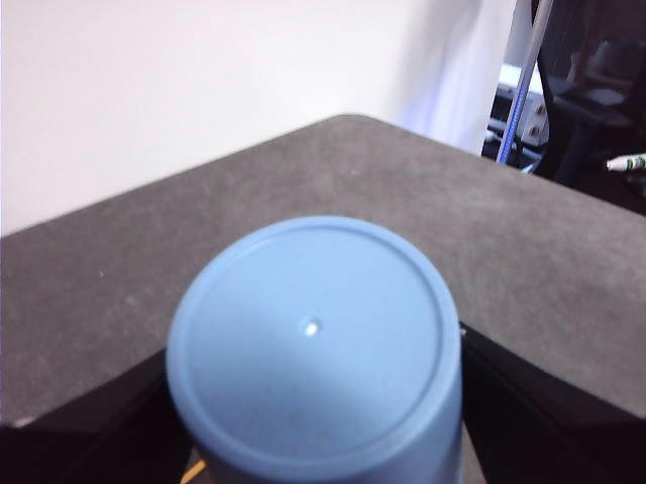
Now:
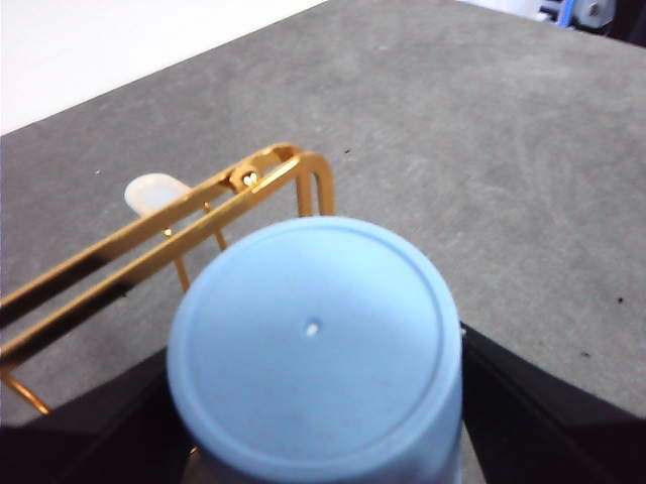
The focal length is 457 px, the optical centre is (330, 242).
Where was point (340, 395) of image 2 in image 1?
moved
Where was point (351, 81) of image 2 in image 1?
[327, 201]
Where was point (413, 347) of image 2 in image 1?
moved
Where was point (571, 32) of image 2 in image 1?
[508, 170]
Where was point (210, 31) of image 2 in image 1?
[206, 149]
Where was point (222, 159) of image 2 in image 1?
hidden
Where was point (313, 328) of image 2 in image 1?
moved
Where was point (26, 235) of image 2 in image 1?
[34, 332]
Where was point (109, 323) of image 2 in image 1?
hidden
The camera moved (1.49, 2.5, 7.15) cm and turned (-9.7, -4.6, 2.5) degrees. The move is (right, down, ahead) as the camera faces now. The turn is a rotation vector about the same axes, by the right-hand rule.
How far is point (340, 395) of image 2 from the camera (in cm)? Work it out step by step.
Same point in image 1: it moved, so can't triangulate
Estimated depth ≈ 7.9 cm
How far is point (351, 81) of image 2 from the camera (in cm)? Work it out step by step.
Same point in image 1: (327, 201)
Lens distortion: small
Corrected for the turn = (327, 201) rotated by (9.7, 4.6, -2.5) degrees = (361, 120)
Shift in y = 120 − 81 = 39 px
Pixels from centre = 120 − 242 = -122 px
Depth = (focal length × move down − pixels from centre × move ahead) / shift = (457 × 2.5 − (-122) × 7.15) / 39 = (1142.5 − (-872.3)) / 39 = 2014.8 / 39 = 51.7 cm
